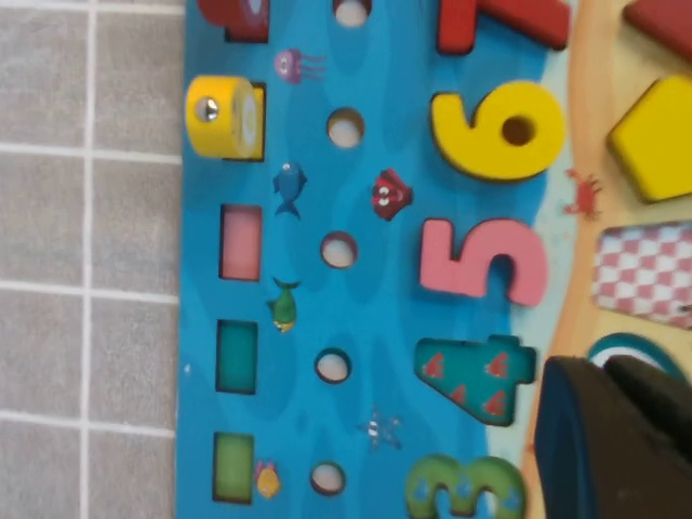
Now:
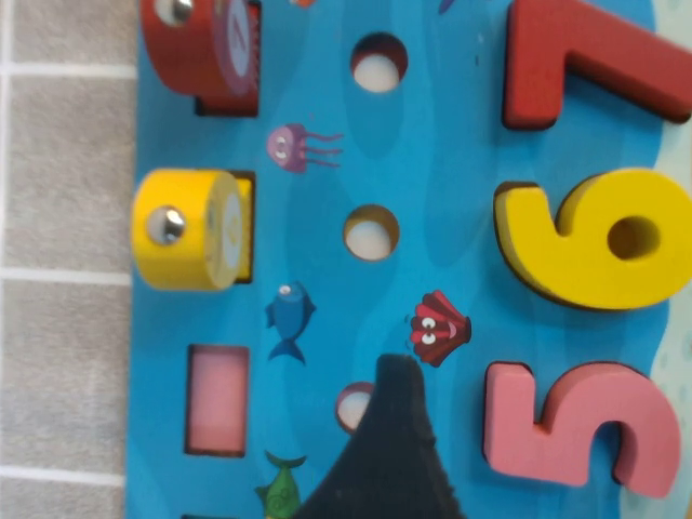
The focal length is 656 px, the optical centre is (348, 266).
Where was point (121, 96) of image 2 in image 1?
[173, 28]
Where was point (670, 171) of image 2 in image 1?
[550, 85]
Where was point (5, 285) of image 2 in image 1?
[94, 163]
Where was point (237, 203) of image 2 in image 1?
[252, 103]
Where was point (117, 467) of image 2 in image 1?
[173, 290]
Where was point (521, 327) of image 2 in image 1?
[446, 193]
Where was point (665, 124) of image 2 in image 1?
[548, 52]
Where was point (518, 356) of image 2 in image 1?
[444, 214]
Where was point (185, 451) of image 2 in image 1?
[219, 277]
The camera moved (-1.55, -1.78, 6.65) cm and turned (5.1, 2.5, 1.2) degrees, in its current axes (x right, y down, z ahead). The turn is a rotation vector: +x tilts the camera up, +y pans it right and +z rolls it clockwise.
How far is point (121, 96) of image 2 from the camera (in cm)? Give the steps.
Same point in image 1: (173, 28)
Lens distortion: small
With the camera's turn undone = (173, 28) rotated by (-5.1, -2.5, -1.2) degrees = (143, 94)
Shift in x = 143 − 121 = 22 px
Pixels from centre = 143 − 348 = -205 px
Depth = (focal length × move right − pixels from centre × move ahead) ÷ shift = (656 × (-1.55) − (-205) × 6.65) ÷ 22 = (-1016.8 − (-1363.25)) ÷ 22 = 346.45 ÷ 22 = 15.7 cm
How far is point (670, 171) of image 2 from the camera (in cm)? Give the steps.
Same point in image 1: (550, 85)
Lens distortion: small
With the camera's turn undone = (550, 85) rotated by (-5.1, -2.5, -1.2) degrees = (512, 145)
Shift in x = 512 − 670 = -158 px
Pixels from centre = 512 − 348 = 164 px
Depth = (focal length × move right − pixels from centre × move ahead) ÷ shift = (656 × (-1.55) − 164 × 6.65) ÷ (-158) = (-1016.8 − 1090.6) ÷ (-158) = -2107.4 ÷ (-158) = 13.3 cm
